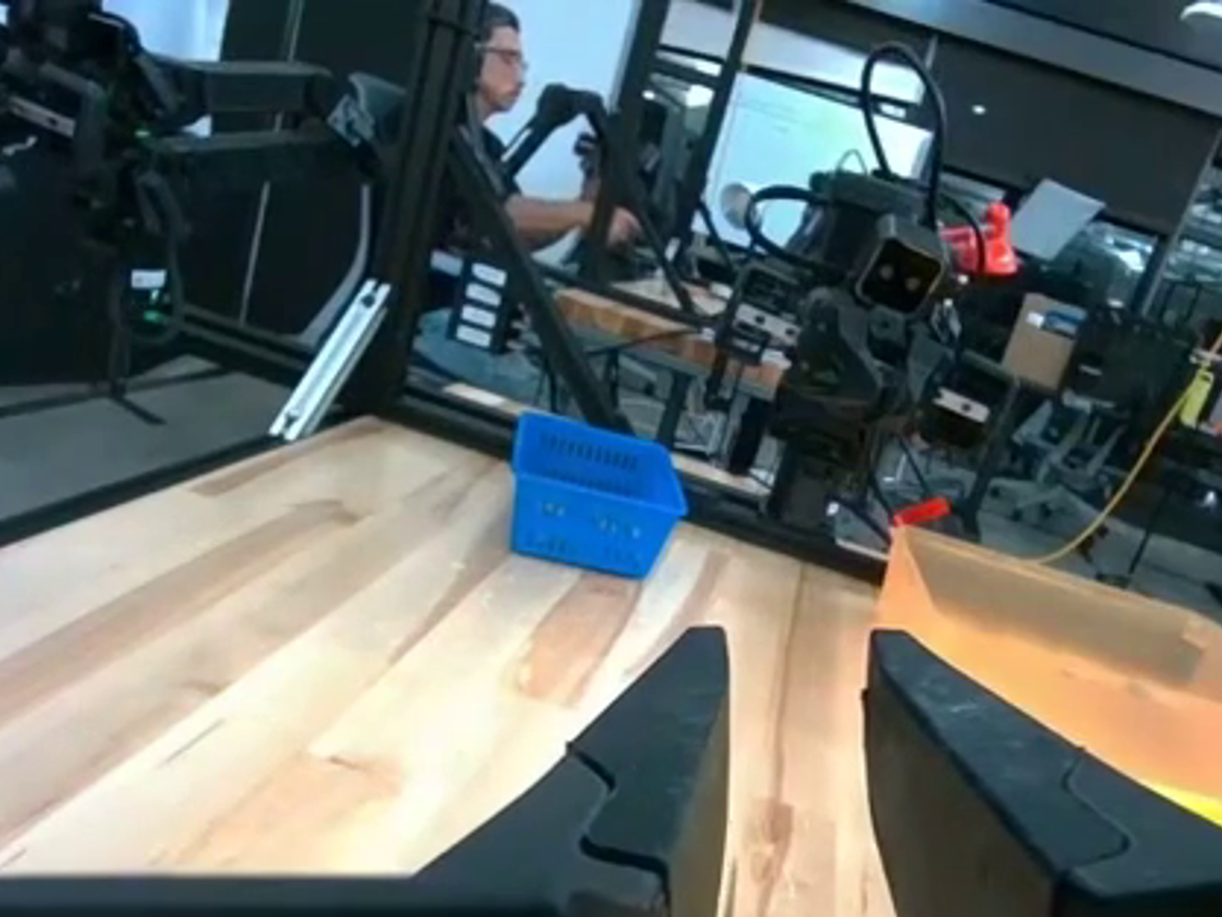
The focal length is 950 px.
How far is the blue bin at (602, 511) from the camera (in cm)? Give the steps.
True size ~ 10.2 cm
Edges: (517, 480), (677, 520)
Size in pixels = sqrt((677 - 517)**2 + (520 - 480)**2) = 165 px
Depth = focal length * true size / size in pixels = 950 * 10.2 / 165 = 58.7 cm
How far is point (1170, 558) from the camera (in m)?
4.369
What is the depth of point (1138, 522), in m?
4.318
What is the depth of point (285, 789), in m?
0.346
